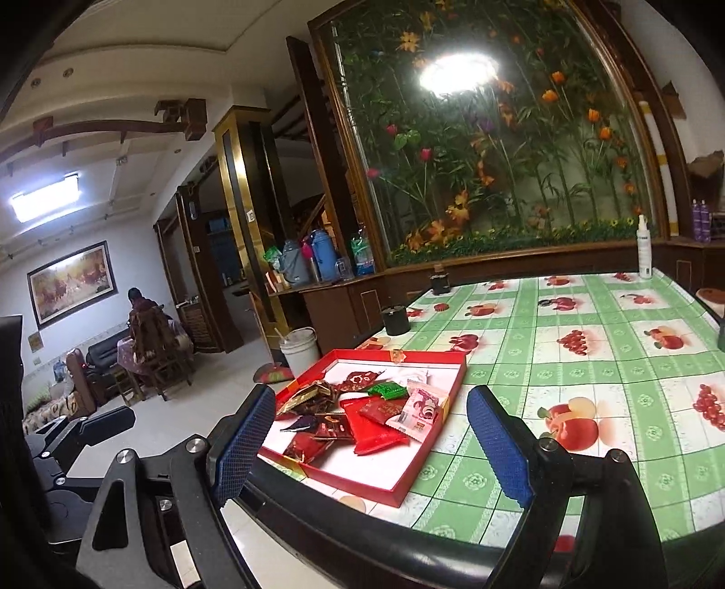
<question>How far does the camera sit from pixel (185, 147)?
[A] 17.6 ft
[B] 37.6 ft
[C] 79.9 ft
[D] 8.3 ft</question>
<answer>D</answer>
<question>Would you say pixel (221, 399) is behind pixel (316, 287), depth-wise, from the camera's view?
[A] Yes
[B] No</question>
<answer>A</answer>
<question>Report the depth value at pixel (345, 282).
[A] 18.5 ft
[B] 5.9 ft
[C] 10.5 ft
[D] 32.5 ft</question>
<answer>B</answer>
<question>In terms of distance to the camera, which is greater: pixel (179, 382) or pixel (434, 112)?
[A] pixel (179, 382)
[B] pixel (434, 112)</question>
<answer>A</answer>
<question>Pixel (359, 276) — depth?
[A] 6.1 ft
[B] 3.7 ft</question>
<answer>A</answer>
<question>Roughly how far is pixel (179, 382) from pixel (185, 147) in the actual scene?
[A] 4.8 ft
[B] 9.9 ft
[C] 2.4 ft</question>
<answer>B</answer>
